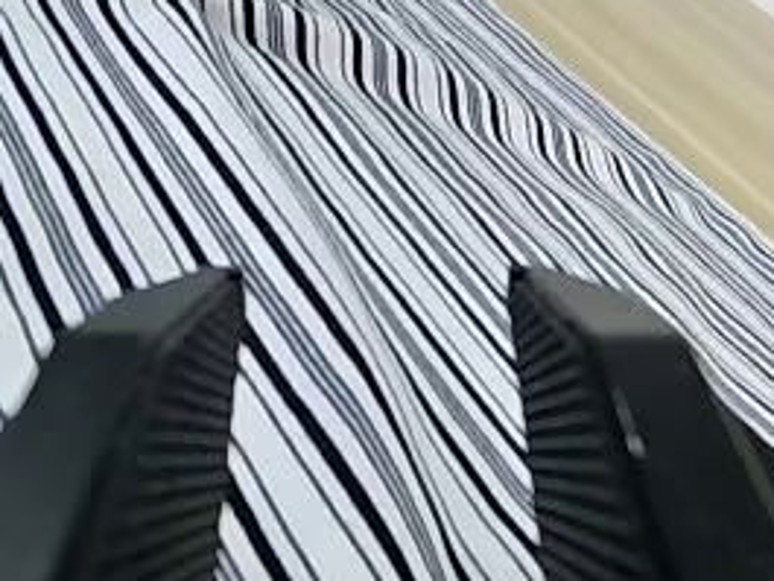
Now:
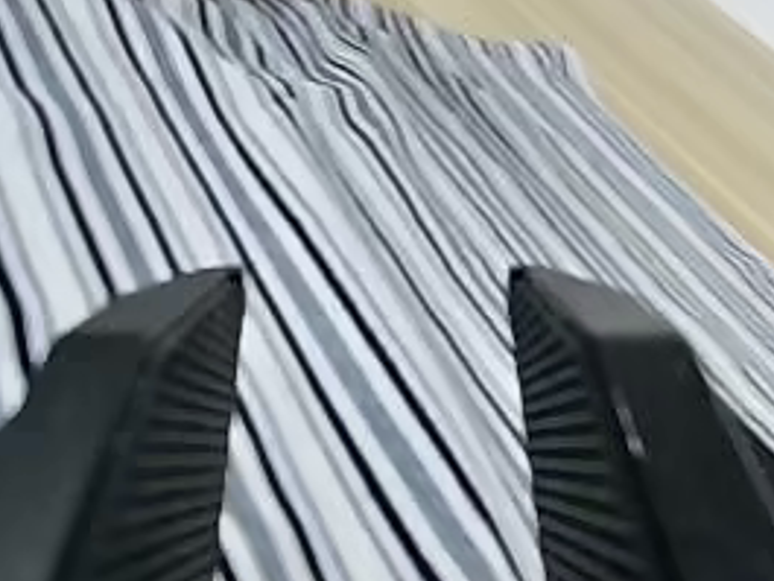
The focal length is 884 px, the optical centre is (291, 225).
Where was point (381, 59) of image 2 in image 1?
out of view
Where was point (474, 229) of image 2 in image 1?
[370, 121]
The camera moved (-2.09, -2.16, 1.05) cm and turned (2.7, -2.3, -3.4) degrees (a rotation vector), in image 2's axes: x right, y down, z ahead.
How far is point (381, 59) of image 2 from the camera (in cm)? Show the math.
Same point in image 1: out of view, so can't triangulate
Depth ≈ 37.1 cm
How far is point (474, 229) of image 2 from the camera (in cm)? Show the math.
Same point in image 1: (370, 121)
Lens distortion: small
Without the rotation = (370, 121) rotated by (-2.7, 2.3, 3.4) degrees = (410, 169)
Disparity in x = 410 − 474 = -64 px
Pixels from centre = 410 − 291 = 119 px
Depth = (focal length × move right − pixels from centre × move ahead) ÷ disparity = (884 × (-2.09) − 119 × 1.05) ÷ (-64) = (-1847.56 − 124.95) ÷ (-64) = -1972.51 ÷ (-64) = 30.8 cm
